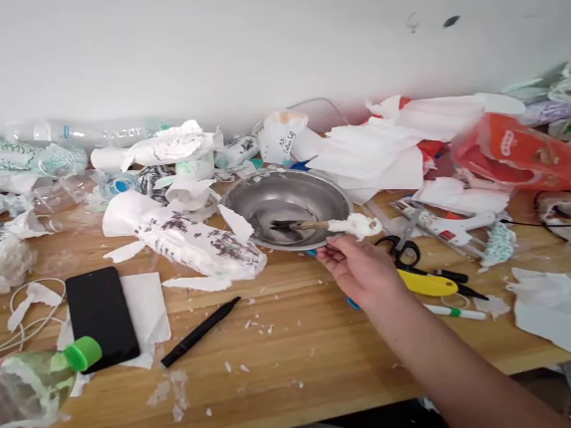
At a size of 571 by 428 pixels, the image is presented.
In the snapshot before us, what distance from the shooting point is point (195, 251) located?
32.6 centimetres

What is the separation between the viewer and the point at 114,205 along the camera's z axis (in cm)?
37.8

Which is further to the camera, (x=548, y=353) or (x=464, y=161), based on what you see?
(x=464, y=161)

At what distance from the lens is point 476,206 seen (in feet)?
2.023

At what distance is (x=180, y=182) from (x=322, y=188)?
9.01 inches

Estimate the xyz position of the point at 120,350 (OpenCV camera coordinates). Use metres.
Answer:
(-0.256, 0.282, 0.473)

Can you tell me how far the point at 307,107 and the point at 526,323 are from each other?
0.540m

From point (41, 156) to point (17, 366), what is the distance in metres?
0.440

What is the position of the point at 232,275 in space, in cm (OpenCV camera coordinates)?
(-5.8, 8.3, 33.6)

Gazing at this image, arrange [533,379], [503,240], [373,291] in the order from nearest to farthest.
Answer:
[373,291]
[503,240]
[533,379]

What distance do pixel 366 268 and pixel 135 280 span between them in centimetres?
30.9

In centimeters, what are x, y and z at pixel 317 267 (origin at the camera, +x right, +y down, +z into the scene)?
(4.0, 10.4, 52.6)

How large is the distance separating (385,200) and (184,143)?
383 mm

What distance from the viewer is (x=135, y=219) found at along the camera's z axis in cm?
35.3

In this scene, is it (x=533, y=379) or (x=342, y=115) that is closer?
(x=342, y=115)

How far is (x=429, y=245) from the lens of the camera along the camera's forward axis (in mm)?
585

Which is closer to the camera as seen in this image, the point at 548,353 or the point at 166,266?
the point at 166,266

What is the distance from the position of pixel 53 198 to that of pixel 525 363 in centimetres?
74.5

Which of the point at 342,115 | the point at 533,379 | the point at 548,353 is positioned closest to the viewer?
the point at 548,353

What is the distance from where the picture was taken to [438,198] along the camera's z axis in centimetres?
60.5

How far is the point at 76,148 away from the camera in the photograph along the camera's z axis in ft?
1.580

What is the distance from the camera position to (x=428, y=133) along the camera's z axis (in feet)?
1.929

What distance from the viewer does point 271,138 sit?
1.902 ft
